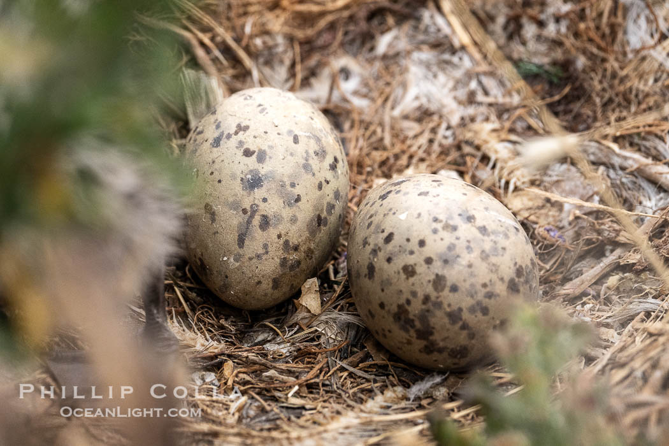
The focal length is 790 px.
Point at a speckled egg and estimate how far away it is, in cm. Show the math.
Pixel: (264, 197)
Edges: (252, 309), (276, 90)
Apparent span = √((276 − 252)² + (309 − 90)²) = 220 px
Actual span ≈ 6.8 cm
Depth = focal length × actual span / apparent span = 790 × 6.8 / 220 = 24.4 cm
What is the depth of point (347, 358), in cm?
24.4
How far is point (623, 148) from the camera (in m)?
0.288
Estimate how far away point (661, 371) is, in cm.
20.5
